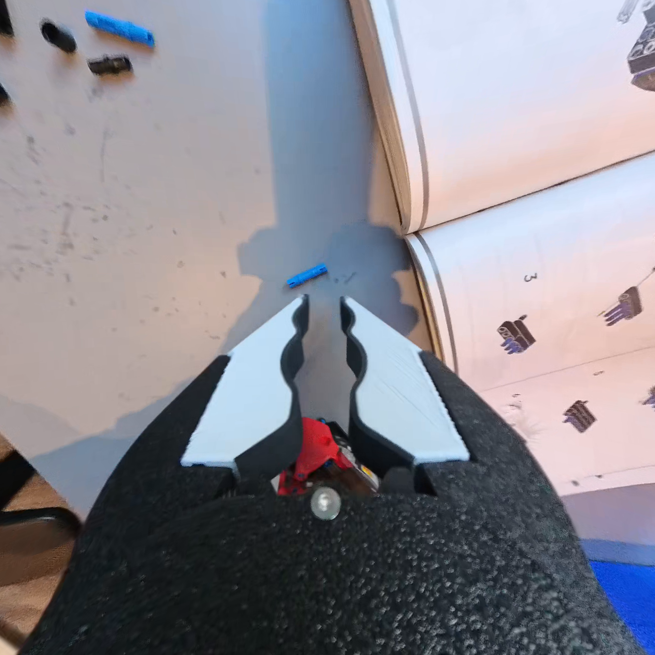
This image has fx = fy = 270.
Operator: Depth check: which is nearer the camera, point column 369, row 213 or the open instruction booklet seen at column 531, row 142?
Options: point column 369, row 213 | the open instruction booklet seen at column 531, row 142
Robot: the open instruction booklet seen at column 531, row 142
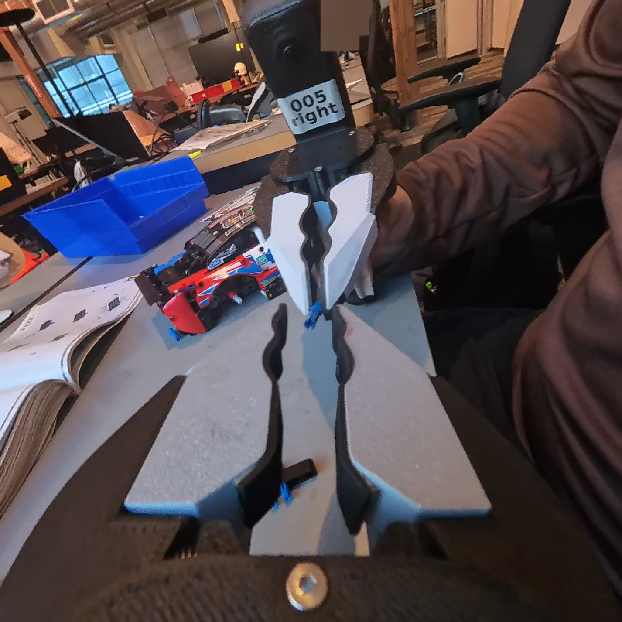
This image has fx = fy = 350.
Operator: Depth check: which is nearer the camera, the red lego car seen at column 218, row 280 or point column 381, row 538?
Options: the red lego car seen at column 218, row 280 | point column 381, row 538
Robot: point column 381, row 538
